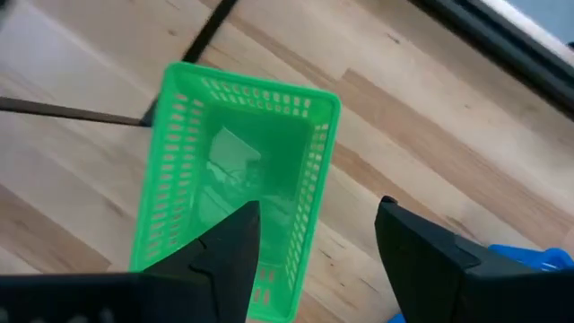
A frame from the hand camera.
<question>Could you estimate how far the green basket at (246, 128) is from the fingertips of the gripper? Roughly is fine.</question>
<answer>It measures 15 cm.</answer>
